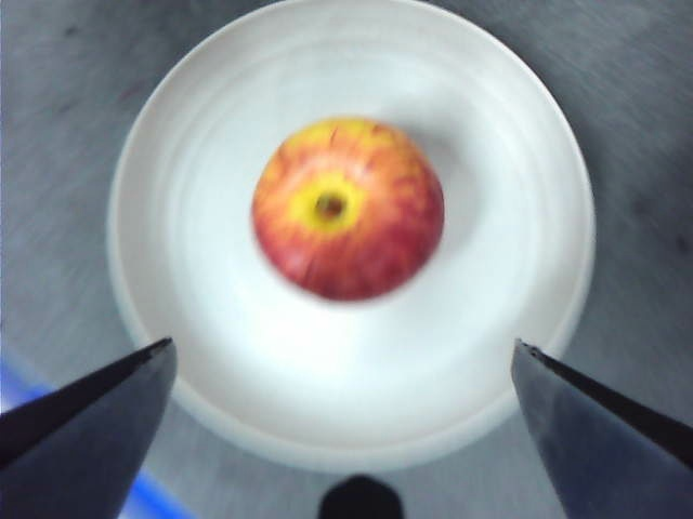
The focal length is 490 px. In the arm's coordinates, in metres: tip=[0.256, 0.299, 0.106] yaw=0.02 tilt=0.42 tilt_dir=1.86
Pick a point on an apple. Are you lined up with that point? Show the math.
Apple: pixel (349, 209)
Spot straight below the gripper: (377, 321)
Offset right in the picture ≈ -0.006 m
Offset up in the picture ≈ 0.043 m
Picture right, in the arm's axes = (cos(yaw), sin(yaw)) = (cos(0.02), sin(0.02)) = (1.000, 0.020)
Picture up, in the arm's axes = (-sin(yaw), cos(yaw)) = (-0.020, 1.000)
Move = offset right × picture right + offset up × picture up = -0.006 × (1.000, 0.020) + 0.043 × (-0.020, 1.000) = (-0.007, 0.043) m
New position = tip + move = (0.256, 0.299) + (-0.007, 0.043) = (0.249, 0.342) m
Distance to move = √((-0.007)² + 0.043²) = 0.044 m
Lined up (within 0.02 m)? 0.044 ≥ 0.02, so no
